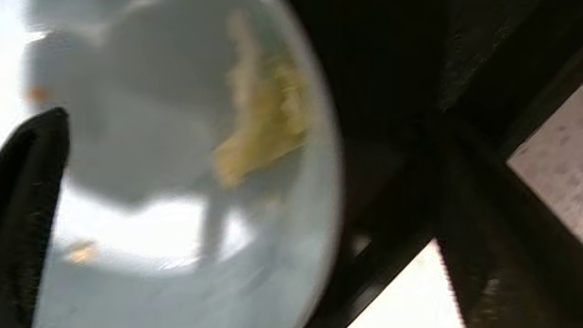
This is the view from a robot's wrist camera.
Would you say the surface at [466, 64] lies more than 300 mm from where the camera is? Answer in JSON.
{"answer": false}
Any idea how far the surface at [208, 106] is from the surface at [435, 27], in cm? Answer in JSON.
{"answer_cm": 5.6}
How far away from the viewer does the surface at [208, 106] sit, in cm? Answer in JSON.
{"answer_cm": 14.7}
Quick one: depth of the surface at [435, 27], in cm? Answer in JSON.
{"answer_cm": 14.7}
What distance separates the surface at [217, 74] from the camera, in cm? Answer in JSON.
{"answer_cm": 14.3}
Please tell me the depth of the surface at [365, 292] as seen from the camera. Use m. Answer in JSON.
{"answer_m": 0.179}
